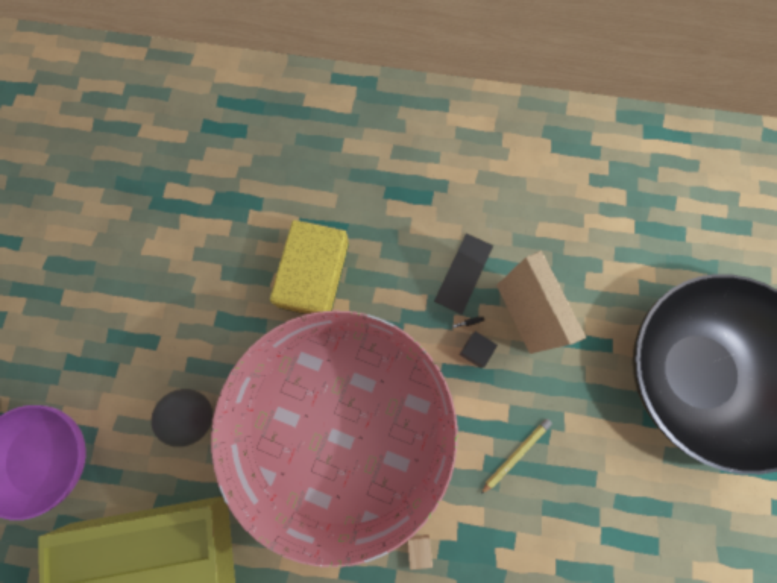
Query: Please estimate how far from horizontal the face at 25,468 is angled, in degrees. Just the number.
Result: 0
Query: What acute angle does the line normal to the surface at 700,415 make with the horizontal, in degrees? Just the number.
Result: 82
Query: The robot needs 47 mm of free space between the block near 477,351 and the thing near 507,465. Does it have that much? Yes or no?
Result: Yes.
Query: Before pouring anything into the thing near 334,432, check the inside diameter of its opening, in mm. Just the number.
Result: 207
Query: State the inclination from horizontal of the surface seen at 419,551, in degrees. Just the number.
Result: 0
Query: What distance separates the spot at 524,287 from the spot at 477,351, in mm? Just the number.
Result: 84
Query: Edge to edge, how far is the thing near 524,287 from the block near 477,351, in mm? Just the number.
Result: 34
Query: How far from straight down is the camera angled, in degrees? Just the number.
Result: 12
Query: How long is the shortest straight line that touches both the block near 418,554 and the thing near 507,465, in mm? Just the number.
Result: 67
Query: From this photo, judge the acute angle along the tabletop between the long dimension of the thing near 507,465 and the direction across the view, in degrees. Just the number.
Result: 44
